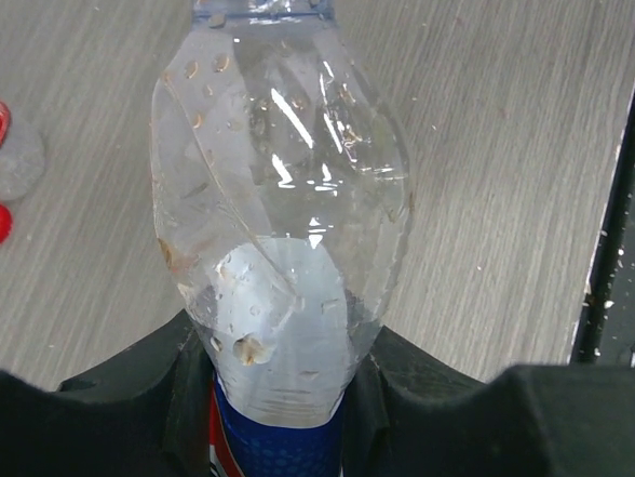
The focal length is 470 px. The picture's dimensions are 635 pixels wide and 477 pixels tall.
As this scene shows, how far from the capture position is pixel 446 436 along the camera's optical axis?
1.98 inches

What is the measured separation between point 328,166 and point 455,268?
21.6cm

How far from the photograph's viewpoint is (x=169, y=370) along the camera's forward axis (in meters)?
0.080

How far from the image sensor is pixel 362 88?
87 mm

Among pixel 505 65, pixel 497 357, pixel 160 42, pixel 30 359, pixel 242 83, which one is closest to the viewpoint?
pixel 242 83

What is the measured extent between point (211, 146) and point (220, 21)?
0.023 meters

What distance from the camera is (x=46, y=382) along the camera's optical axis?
281mm

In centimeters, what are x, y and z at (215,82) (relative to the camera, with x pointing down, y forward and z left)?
(-2.7, 8.0, 1.8)

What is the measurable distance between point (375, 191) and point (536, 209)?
232 millimetres

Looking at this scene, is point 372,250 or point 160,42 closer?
point 372,250

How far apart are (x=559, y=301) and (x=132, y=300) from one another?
0.834 feet

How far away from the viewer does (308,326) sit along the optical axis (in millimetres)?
79

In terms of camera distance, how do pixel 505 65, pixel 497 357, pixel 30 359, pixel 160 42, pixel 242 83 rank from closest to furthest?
pixel 242 83
pixel 497 357
pixel 30 359
pixel 505 65
pixel 160 42

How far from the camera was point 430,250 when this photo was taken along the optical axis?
28.3 centimetres

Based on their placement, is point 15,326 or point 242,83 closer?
point 242,83

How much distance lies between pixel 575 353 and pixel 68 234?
1.046 ft

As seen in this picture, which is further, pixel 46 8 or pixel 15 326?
pixel 46 8

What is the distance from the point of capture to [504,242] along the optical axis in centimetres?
28.0

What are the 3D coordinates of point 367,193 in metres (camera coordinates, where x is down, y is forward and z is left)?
(-0.008, 0.082, -0.009)

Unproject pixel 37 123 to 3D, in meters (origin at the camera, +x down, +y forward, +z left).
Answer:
(-0.085, 0.328, 0.207)

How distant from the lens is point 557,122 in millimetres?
295

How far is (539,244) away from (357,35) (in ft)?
0.593

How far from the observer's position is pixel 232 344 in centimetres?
8.2
